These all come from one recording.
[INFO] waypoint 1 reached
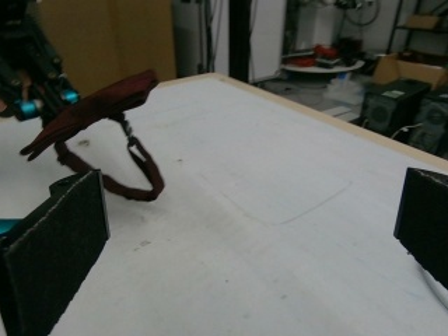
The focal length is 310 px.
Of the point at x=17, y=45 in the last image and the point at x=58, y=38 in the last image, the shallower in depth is the point at x=17, y=45 in the last image.
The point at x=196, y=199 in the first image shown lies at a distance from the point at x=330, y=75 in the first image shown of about 292.3 cm.
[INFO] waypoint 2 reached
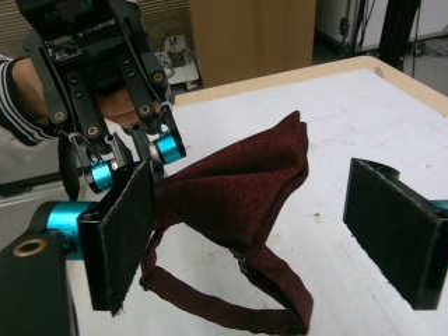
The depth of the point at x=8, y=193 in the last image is 139.1 cm.
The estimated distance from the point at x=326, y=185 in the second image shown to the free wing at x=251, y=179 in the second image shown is 27.5 cm.
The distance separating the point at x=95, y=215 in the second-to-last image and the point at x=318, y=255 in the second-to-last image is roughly 22.1 cm.
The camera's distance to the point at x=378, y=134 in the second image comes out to 41.7 cm.
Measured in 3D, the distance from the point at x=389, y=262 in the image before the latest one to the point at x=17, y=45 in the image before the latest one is 37.2 cm.
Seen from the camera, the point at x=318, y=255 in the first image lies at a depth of 26.1 cm.
